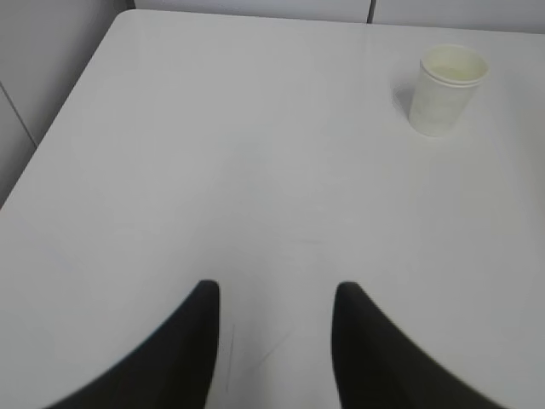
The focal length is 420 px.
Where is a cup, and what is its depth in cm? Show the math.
Position in the image: (453, 70)
Endpoints: (420, 74), (466, 104)
Size in pixels = √((466 − 420)² + (104 − 74)²) = 55 px
Real size ≈ 6.0 cm
Distance from the camera = focal length × real size / size in pixels = 420 × 6.0 / 55 = 45.8 cm
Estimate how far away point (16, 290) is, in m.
0.378
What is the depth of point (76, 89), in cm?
56.2
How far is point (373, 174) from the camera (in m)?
0.465
